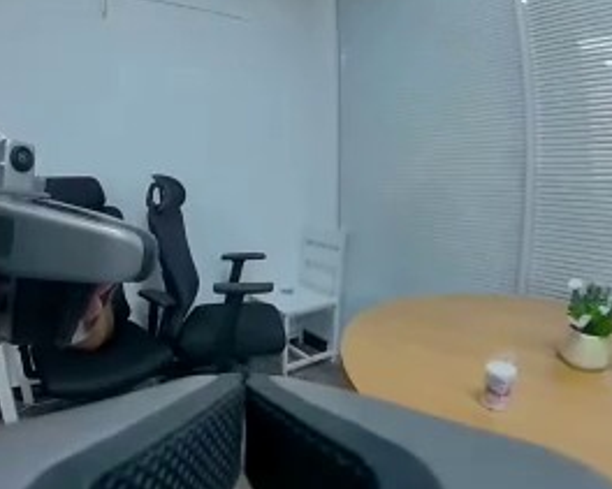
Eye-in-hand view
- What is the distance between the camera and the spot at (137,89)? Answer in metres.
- about 1.63 m
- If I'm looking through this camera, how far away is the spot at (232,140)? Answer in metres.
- about 2.01 m
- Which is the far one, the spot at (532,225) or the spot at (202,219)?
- the spot at (202,219)
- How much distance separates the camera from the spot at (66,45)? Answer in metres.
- about 1.36 m
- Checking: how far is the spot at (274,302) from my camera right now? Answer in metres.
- about 2.17 m
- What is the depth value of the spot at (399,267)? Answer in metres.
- about 1.89 m
